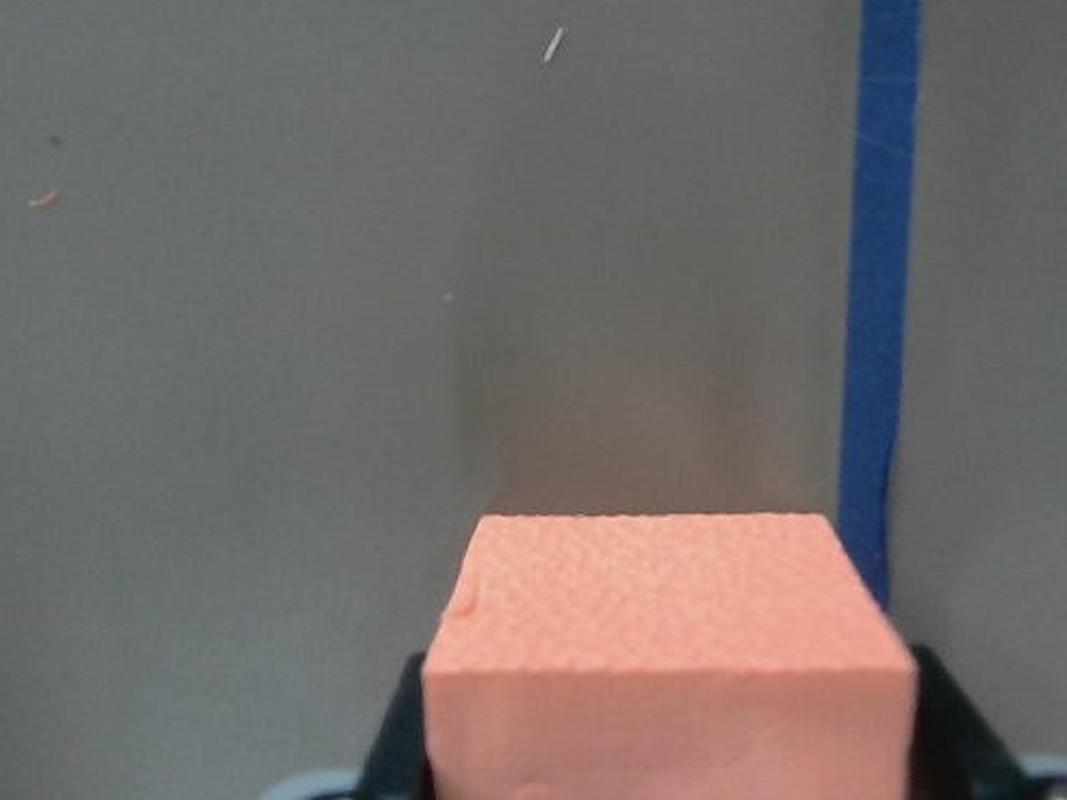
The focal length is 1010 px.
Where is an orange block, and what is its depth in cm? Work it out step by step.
Pixel: (653, 684)
Edges: (426, 682), (914, 682)
Apparent span = 914 - 426 = 488 px
Physical span ≈ 5.7 cm
Depth = focal length * physical span / apparent span = 1010 * 5.7 / 488 = 11.8 cm
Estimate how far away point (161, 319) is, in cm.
17.2
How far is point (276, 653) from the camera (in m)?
0.178
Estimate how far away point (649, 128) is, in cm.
16.9
